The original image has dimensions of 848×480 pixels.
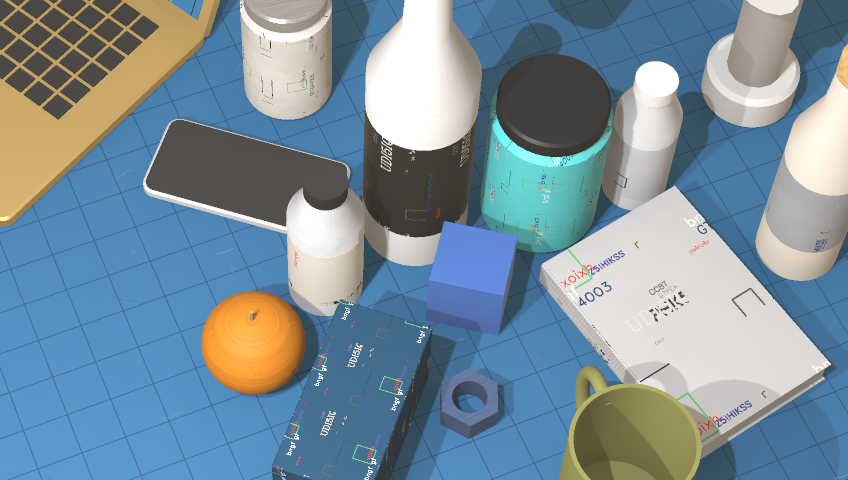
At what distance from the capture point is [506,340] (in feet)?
4.91

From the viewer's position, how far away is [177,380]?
4.825 ft

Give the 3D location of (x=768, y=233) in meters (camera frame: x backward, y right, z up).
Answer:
(-1.511, 0.245, 0.005)

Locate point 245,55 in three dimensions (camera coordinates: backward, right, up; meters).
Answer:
(-1.542, -0.130, 0.134)

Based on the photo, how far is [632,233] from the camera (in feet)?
4.99

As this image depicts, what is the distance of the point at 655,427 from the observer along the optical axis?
4.557 feet

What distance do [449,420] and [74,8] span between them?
44.5 cm

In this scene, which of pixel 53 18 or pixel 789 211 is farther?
pixel 53 18

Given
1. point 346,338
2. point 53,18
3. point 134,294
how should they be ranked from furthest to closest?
point 53,18 > point 134,294 > point 346,338

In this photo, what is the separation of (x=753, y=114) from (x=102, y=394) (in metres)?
0.52

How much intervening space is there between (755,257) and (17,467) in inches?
21.45

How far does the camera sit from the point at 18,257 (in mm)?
1516

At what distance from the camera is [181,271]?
151.6 cm

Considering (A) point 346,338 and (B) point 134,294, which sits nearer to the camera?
(A) point 346,338

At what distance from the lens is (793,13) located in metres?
1.50

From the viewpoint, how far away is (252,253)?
1.53 metres

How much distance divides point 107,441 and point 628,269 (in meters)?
0.38

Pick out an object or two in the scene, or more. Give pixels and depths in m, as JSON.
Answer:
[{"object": "block", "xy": [471, 278], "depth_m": 1.455}, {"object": "phone", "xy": [228, 173], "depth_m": 1.550}]
